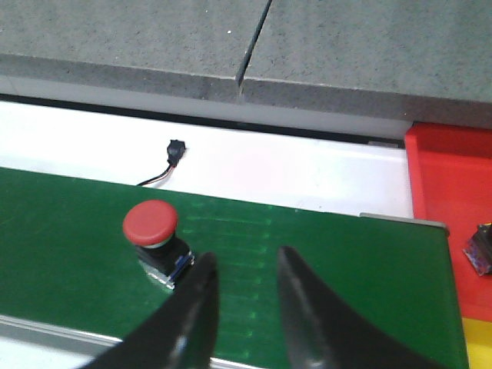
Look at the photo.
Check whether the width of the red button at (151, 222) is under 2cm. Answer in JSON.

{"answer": false}

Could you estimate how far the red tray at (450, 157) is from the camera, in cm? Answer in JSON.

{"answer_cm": 49}

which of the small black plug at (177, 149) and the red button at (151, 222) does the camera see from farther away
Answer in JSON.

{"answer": "small black plug"}

